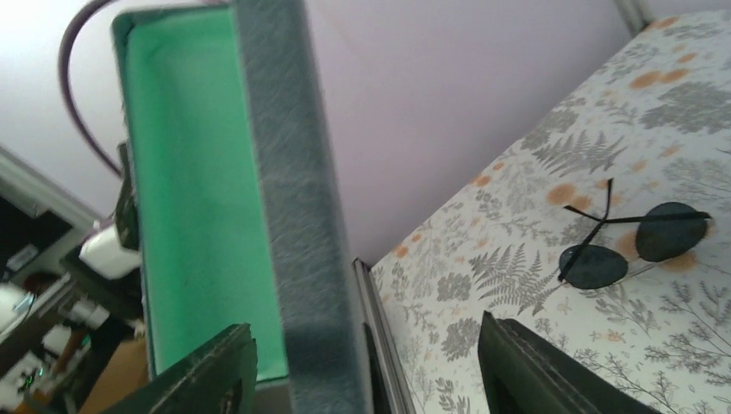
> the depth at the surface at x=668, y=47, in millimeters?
583 mm
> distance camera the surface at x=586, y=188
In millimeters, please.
501 mm
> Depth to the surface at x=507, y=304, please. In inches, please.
18.2 in
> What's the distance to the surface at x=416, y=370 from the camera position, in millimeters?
492 mm
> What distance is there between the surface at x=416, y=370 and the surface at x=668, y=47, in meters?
0.634 m
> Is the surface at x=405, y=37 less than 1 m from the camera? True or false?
true
